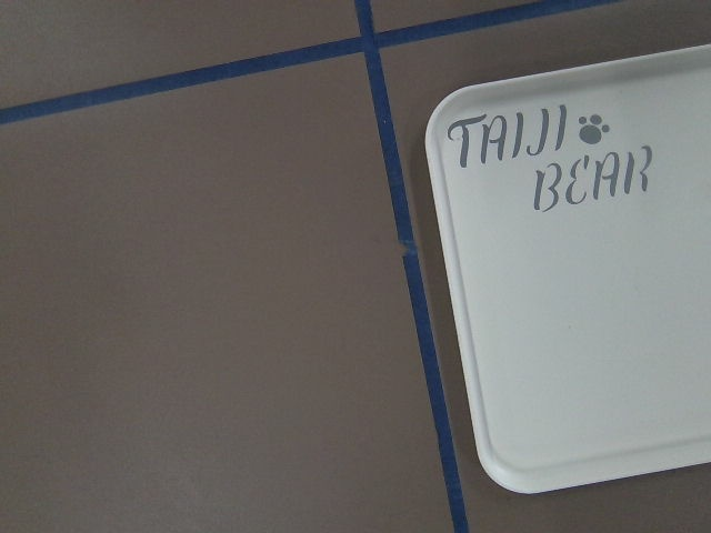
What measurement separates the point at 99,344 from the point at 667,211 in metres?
0.388

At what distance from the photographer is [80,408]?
1.152 feet

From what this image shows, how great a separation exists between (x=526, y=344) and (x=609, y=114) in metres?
0.160

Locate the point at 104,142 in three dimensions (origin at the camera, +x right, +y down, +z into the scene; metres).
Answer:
(-0.166, -0.084, 0.341)

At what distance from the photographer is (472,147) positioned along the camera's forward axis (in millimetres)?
337

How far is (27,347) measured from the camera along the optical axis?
34.9 cm

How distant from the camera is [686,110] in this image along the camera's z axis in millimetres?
335

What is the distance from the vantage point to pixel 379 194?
341 mm

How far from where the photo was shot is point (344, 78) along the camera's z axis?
0.338m

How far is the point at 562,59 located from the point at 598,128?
0.165 ft

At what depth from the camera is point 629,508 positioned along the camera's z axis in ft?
1.146

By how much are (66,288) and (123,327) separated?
0.153 ft

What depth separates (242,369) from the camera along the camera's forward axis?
34.9 centimetres

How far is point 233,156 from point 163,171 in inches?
1.88

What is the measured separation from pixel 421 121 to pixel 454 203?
5.8 centimetres

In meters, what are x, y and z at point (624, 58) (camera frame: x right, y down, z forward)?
(0.175, -0.138, 0.335)

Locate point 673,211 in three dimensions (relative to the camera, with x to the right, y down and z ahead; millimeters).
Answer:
(209, -38, 339)

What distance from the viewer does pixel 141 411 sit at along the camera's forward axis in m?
0.351
